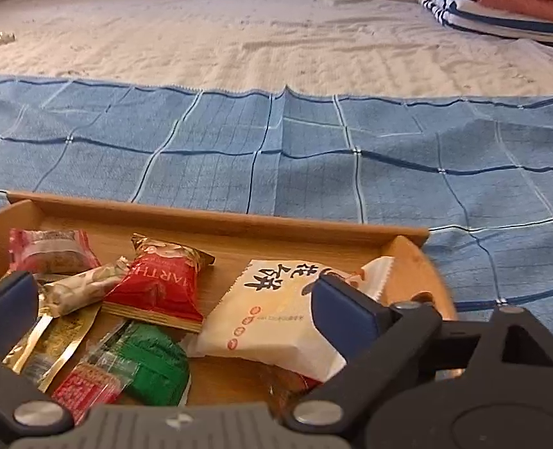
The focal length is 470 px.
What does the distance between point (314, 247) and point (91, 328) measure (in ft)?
0.599

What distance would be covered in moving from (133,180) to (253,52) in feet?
1.586

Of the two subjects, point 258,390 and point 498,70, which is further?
point 498,70

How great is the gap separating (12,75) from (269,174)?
0.538 meters

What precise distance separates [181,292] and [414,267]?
170 mm

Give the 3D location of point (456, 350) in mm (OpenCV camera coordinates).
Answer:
(37, 26, 90)

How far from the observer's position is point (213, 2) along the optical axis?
1.214m

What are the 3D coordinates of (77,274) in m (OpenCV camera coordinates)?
(-0.147, 0.040, 0.337)

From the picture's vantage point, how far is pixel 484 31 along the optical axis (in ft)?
3.394

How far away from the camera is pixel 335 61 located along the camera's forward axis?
81.7 centimetres

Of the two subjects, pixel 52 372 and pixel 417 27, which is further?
pixel 417 27

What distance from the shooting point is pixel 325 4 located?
4.023 ft

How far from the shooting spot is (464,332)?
9.0cm

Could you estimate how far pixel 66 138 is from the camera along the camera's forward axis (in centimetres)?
50.0

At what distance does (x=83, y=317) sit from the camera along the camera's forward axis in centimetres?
29.9

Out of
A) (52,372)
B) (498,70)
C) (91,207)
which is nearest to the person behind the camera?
(52,372)

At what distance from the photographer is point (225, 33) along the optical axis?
3.106 feet
